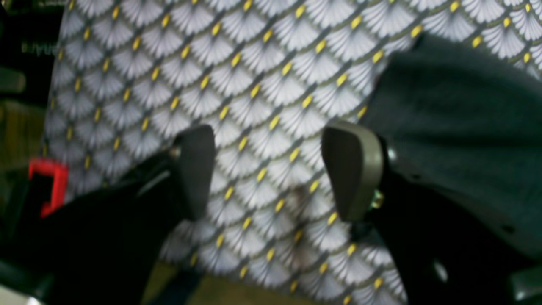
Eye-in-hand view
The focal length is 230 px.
**Question:** Quick one: depth of the point at [352, 104]? Measure in cm.
**Answer:** Approximately 16.0 centimeters.

**Question:** Estimate the distance from the camera to the point at [84, 31]. Measure in cm.
**Answer:** Approximately 17.4 centimeters.

**Question:** Out of the point at [186, 267] and the point at [432, 81], which one is the farther away?
**Answer:** The point at [186, 267].

